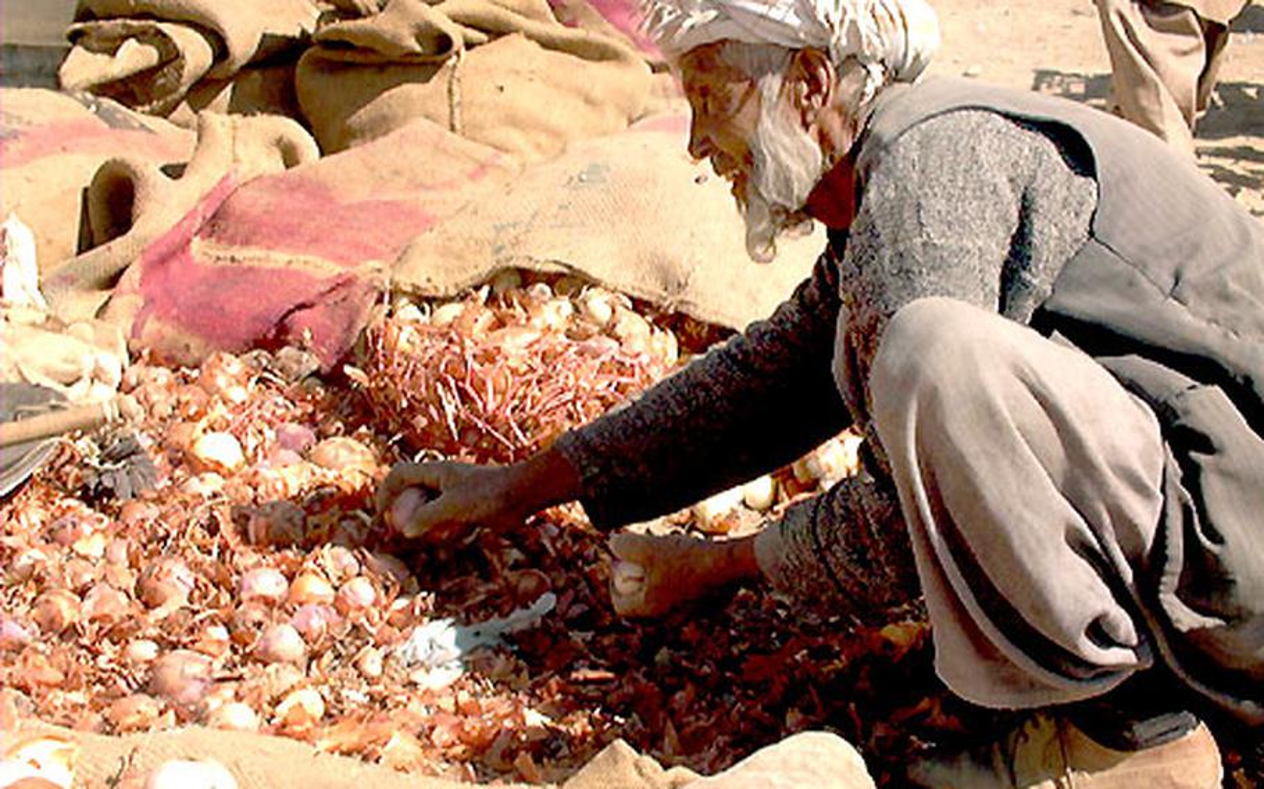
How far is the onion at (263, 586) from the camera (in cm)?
269.3
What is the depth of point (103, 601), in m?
2.653
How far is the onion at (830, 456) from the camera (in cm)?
319.9
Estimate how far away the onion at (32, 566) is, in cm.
274.2
